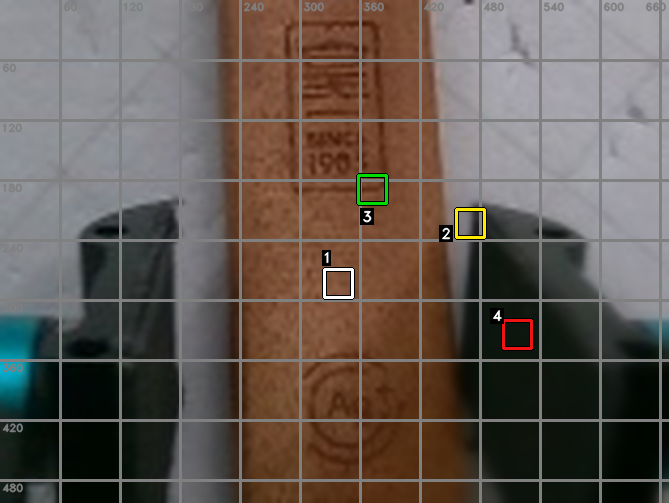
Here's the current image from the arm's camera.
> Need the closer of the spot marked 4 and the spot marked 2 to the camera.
The spot marked 4
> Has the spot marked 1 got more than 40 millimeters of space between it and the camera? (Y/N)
Y
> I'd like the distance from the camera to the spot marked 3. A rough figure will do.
About 106 millimeters
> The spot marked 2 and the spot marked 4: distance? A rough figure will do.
About 34 millimeters
